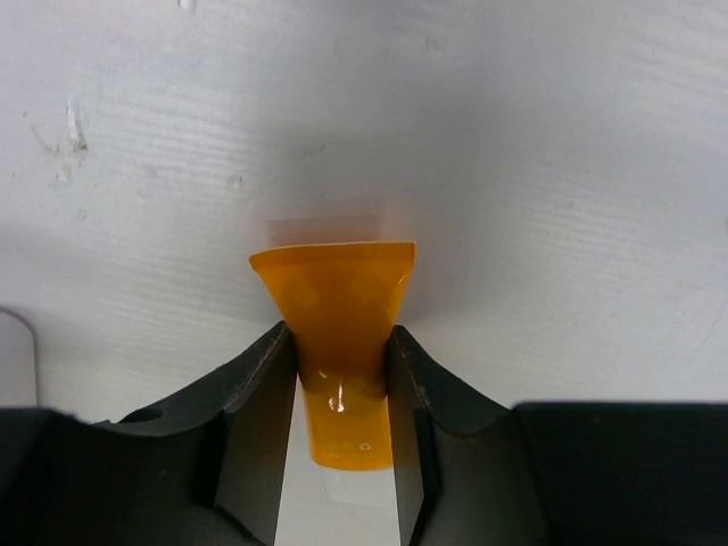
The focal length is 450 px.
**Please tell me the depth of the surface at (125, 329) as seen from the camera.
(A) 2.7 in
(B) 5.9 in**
B

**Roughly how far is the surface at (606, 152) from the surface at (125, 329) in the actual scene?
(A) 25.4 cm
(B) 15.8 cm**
B

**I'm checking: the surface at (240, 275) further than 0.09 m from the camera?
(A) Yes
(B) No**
A

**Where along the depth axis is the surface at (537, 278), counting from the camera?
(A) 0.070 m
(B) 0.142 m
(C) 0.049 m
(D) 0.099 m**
B

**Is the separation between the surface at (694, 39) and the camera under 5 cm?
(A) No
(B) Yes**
A

